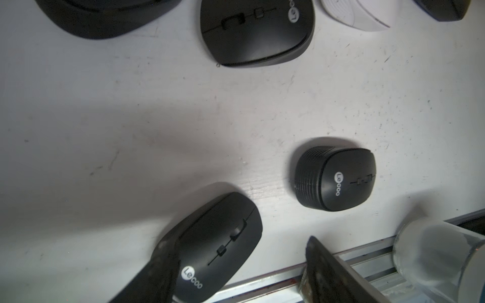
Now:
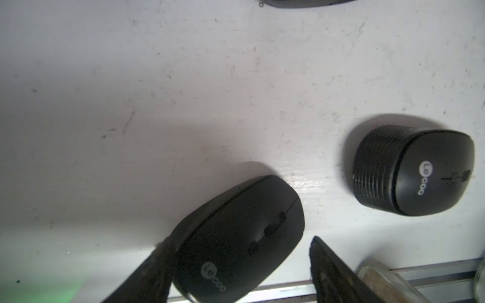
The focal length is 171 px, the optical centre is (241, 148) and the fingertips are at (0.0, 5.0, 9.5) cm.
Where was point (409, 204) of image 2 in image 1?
[332, 203]
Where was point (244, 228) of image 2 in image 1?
[214, 236]
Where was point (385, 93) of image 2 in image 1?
[314, 122]
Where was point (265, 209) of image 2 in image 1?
[230, 219]
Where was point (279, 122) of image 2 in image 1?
[238, 150]
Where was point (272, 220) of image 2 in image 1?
[236, 227]
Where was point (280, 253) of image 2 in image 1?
[243, 252]
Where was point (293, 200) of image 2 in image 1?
[252, 209]
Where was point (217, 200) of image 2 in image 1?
[193, 216]
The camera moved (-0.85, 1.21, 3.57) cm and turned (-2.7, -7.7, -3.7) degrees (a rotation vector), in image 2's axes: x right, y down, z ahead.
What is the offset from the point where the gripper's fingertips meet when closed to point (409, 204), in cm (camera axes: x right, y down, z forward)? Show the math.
Same point in image 1: (332, 203)
Lens distortion: small
Without the rotation = (332, 203) rotated by (2.7, 7.7, 3.7) degrees = (358, 205)
Parallax in x = 358 - 409 = -51 px
Pixels from centre = 358 - 241 = 117 px
Depth = (focal length × move right - pixels from centre × move ahead) / parallax = (171 × (-0.85) - 117 × 3.57) / (-51) = (-145.35 - 417.69) / (-51) = -563.04 / (-51) = 11.0 cm
Right of the camera ≈ 10.9 cm
Down from the camera ≈ 3.4 cm
From the fingertips = (right, down, depth) - fingertips = (10.9, 3.4, 11.0) - (0.0, 5.0, 9.5) = (10.9, -1.6, 1.5) cm
Would the fingertips close on that exact spot? no
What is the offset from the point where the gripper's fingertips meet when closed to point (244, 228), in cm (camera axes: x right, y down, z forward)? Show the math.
Same point in image 1: (214, 236)
Lens distortion: small, but non-square pixels can throw off triangulation
Estimated depth ≈ 10.4 cm
Right of the camera ≈ 0.2 cm
Down from the camera ≈ 4.6 cm
From the fingertips = (right, down, depth) - fingertips = (0.2, 4.6, 10.4) - (0.0, 5.0, 9.5) = (0.2, -0.4, 0.9) cm
Would the fingertips close on that exact spot? maybe
